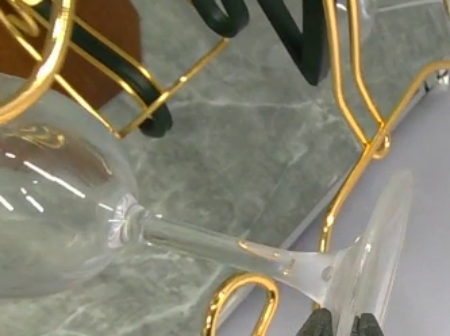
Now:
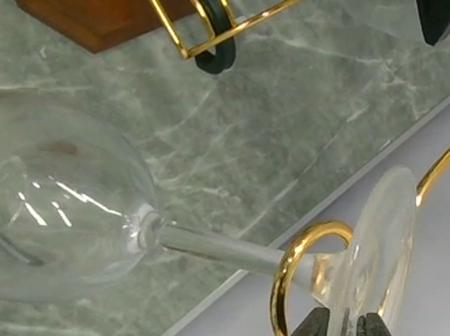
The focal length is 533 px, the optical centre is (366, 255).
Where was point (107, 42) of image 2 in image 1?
hidden
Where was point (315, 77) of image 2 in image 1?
[246, 130]
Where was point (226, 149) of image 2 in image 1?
[168, 214]
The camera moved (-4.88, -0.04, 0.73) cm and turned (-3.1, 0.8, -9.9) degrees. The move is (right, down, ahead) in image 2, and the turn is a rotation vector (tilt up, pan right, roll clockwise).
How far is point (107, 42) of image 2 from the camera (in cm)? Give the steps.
In image 1: hidden, so can't triangulate
Depth by eye ≈ 34.1 cm
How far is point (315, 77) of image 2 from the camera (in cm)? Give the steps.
In image 1: (246, 130)
Lens distortion: small
Corrected for the turn = (246, 130) rotated by (3.1, -0.8, 9.9) degrees = (263, 79)
Parallax in x = 263 - 315 = -52 px
Pixels from centre = 263 - 366 = -103 px
Depth = (focal length × move right - pixels from centre × move ahead) / parallax = (533 × (-4.88) - (-103) × 0.73) / (-52) = (-2601.04 - (-75.19)) / (-52) = -2525.85 / (-52) = 48.6 cm
